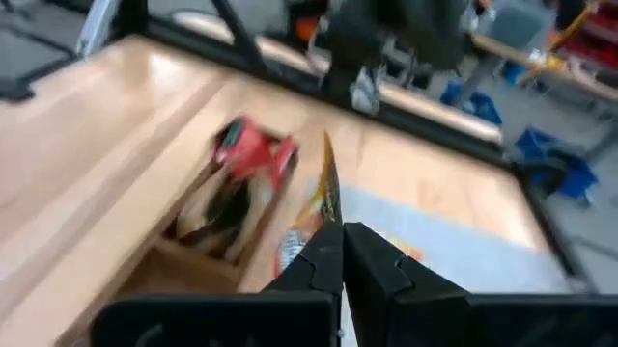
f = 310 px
**What's the range from the camera to the surface at (575,240)?**
about 196.7 centimeters

**Depth reading at the surface at (541,41)?**
about 179.5 centimeters

**Between the surface at (575,240) and the surface at (357,44), what's the distance?**
about 227.9 centimeters

**Work out how far the surface at (39,56) is from the camera's viewpoint.**
about 40.9 centimeters

